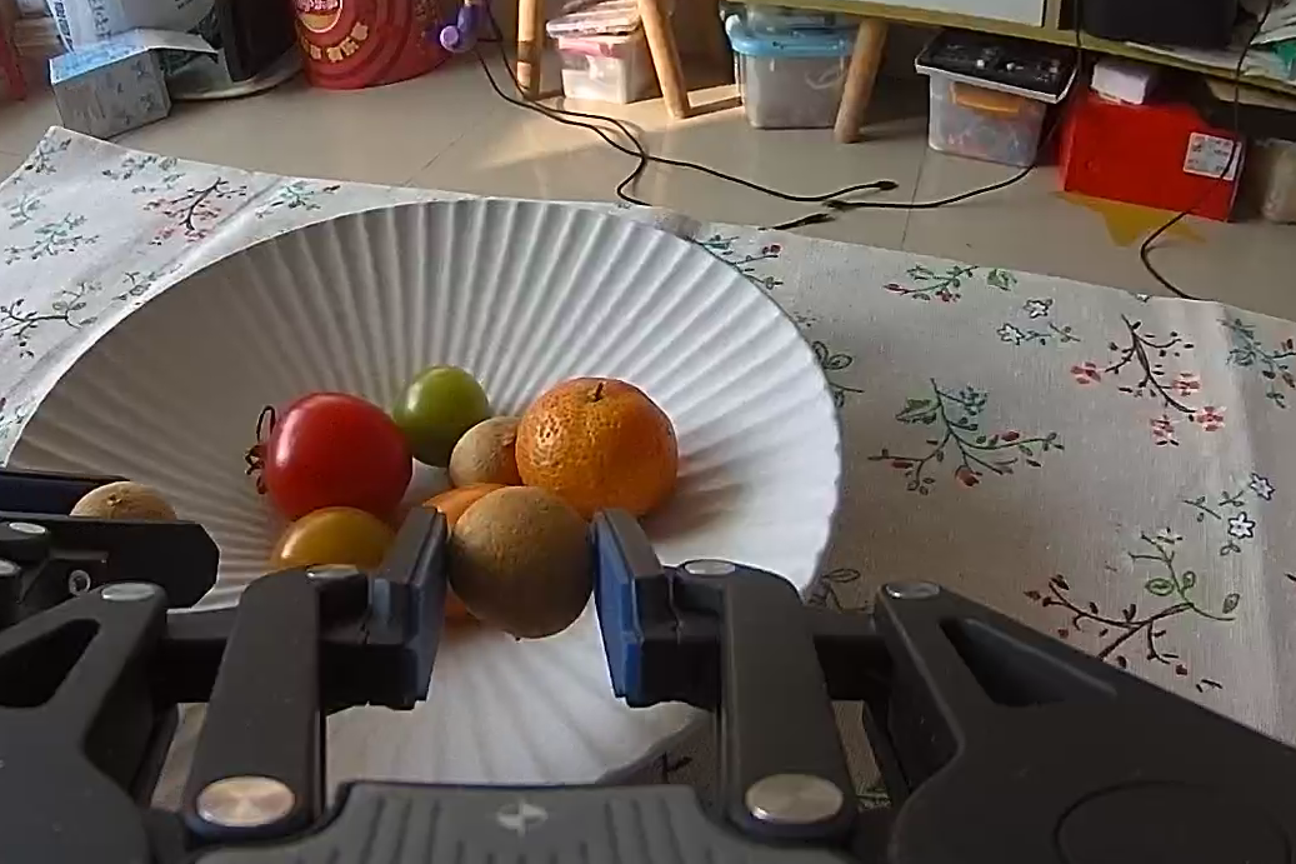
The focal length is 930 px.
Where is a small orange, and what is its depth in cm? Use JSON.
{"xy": [598, 443], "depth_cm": 19.9}
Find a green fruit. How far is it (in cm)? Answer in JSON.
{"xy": [445, 403], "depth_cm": 24.2}
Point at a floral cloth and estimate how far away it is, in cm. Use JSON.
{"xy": [1277, 522], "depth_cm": 18.9}
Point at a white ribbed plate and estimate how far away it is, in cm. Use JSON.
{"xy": [528, 295], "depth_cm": 27.8}
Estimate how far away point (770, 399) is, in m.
0.217
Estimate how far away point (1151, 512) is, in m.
0.205
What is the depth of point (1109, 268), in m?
0.832
